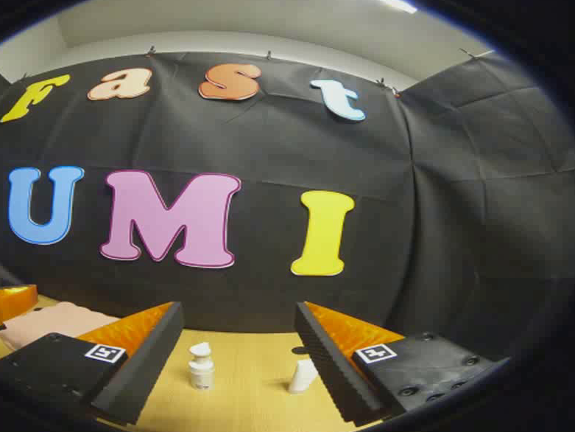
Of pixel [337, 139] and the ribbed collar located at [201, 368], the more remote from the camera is pixel [337, 139].
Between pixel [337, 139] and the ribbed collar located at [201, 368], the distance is 29.2 inches.
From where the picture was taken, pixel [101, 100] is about 16.7 inches away.
